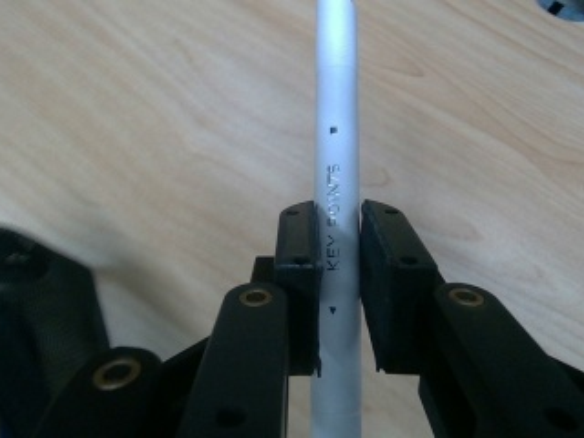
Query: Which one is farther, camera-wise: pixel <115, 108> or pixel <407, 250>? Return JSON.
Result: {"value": "pixel <115, 108>"}
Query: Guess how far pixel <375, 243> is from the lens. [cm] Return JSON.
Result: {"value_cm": 8.7}
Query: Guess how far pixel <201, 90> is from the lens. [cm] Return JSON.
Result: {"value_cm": 21.2}
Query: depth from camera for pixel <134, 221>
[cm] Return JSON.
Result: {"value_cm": 19.3}
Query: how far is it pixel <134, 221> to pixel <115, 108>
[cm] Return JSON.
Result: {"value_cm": 6.4}
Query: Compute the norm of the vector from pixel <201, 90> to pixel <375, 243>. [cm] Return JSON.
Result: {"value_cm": 16.0}
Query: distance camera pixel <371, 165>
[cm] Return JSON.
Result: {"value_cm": 19.9}
